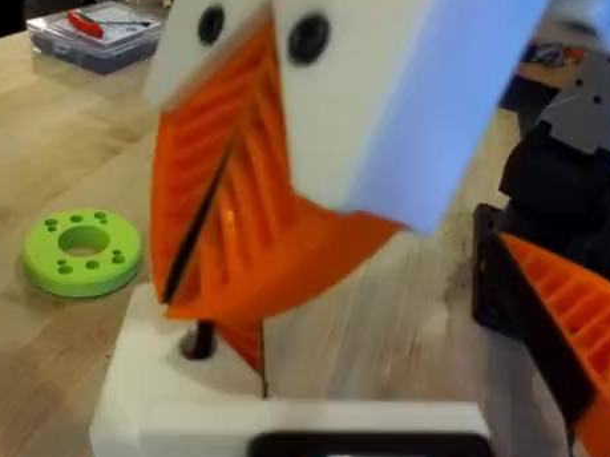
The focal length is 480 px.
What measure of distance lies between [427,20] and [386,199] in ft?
0.11

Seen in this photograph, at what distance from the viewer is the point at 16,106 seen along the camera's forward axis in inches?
21.12

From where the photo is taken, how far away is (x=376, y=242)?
113 mm

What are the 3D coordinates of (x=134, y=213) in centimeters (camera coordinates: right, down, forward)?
(-15.8, -1.4, 43.8)

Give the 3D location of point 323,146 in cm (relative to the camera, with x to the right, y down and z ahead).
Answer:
(0.4, -1.7, 9.9)

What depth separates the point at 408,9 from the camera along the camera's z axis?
0.09 meters

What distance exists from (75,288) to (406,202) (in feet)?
0.99

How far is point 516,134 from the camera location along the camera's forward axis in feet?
2.68

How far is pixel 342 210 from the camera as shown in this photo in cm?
9.8

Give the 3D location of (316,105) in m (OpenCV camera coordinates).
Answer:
(0.002, -0.026, 0.102)

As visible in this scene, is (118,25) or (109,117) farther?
(118,25)

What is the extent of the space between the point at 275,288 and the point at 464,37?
6.7cm

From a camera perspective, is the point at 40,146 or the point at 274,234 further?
the point at 40,146

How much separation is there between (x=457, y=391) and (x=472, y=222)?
0.25 metres

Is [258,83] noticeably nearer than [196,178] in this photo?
Yes

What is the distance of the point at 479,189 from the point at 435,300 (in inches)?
9.76

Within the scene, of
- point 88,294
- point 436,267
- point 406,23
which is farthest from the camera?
point 436,267

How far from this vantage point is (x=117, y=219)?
396mm

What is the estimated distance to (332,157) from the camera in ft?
0.32

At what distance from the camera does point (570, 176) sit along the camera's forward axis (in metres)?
0.40

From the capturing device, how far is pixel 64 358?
30.5 cm

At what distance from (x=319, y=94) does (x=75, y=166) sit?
0.44 meters

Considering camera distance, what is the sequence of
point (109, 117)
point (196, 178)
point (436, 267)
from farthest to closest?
point (109, 117) > point (436, 267) > point (196, 178)
